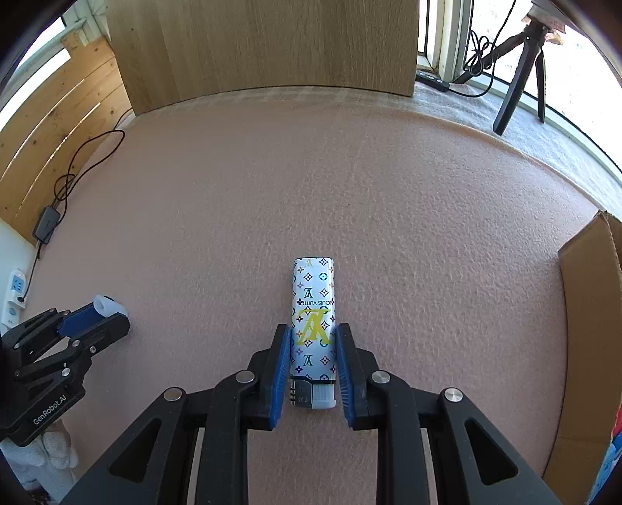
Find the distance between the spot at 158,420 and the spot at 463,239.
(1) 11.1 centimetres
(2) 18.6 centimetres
2
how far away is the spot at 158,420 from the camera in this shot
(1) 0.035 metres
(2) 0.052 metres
2
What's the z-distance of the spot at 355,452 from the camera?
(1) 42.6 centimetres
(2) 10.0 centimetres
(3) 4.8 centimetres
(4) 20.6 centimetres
2
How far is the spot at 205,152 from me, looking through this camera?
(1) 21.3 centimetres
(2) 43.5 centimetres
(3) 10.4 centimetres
1
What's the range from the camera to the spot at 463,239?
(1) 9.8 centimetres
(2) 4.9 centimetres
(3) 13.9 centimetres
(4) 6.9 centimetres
3
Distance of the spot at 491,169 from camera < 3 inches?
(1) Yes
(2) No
2
